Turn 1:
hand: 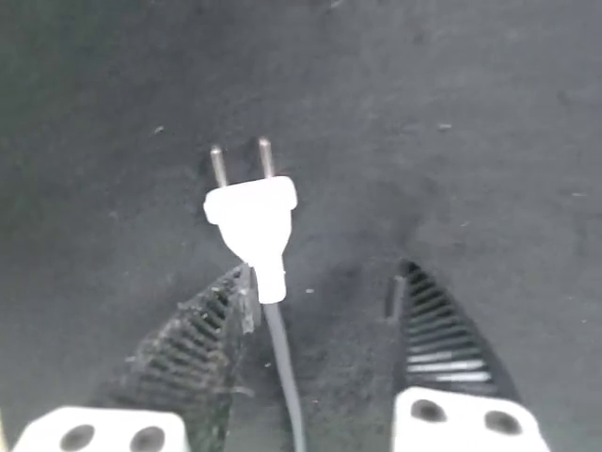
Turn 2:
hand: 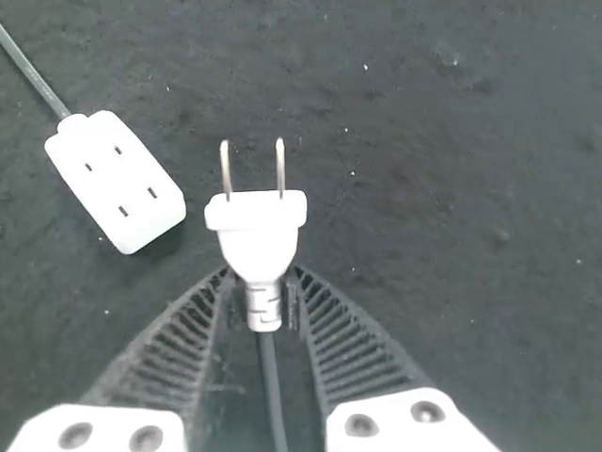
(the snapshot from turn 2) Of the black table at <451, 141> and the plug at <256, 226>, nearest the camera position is the plug.
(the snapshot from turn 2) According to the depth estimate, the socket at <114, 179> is 0.152 m from the camera.
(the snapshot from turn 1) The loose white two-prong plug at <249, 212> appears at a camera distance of 0.115 m.
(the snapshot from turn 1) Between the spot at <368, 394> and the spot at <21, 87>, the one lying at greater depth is the spot at <368, 394>.
